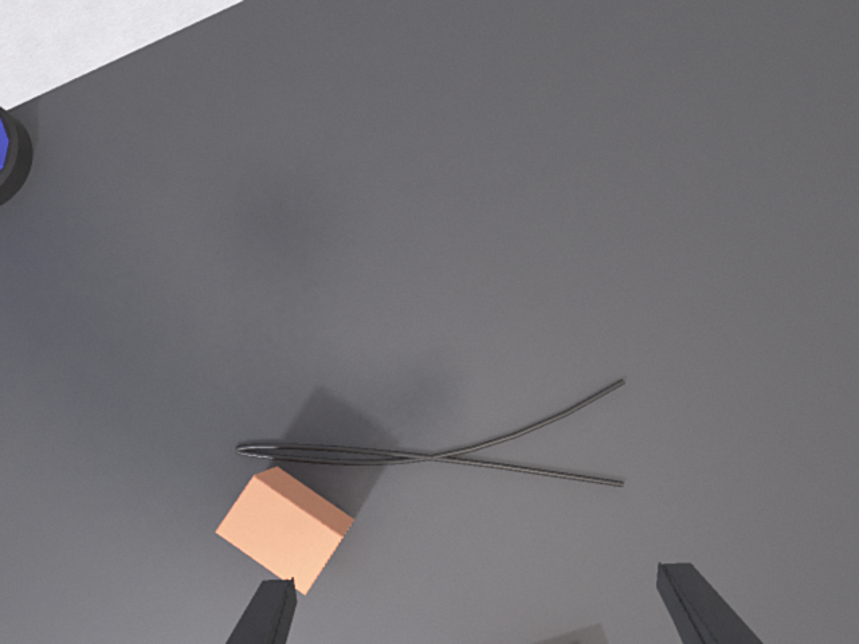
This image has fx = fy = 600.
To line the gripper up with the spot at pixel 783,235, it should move 26.3 cm to the right and 3.2 cm up.
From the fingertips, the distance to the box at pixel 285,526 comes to 25.2 cm.
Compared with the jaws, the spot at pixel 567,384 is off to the right.
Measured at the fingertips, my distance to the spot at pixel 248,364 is 33.2 cm.
